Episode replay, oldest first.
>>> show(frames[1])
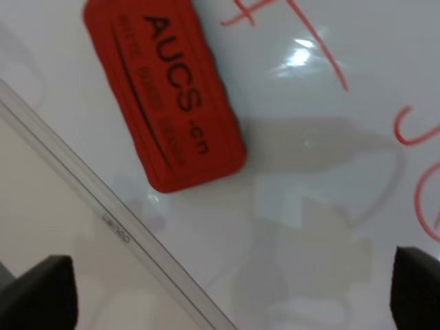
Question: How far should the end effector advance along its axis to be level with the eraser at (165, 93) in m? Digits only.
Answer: 0.123

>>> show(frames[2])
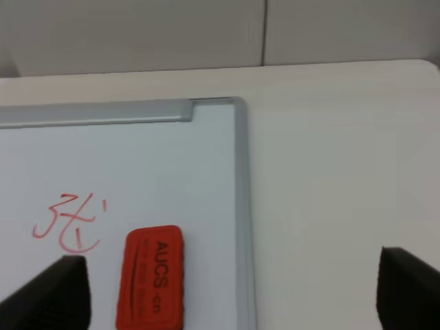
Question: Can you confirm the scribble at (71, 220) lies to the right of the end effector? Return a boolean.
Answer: False

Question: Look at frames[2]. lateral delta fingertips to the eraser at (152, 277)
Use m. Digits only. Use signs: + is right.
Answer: -0.065

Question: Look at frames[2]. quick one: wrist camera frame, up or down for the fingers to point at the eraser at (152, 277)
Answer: down

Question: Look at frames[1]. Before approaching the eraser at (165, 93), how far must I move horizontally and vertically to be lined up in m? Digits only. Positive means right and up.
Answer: [-0.033, 0.026]

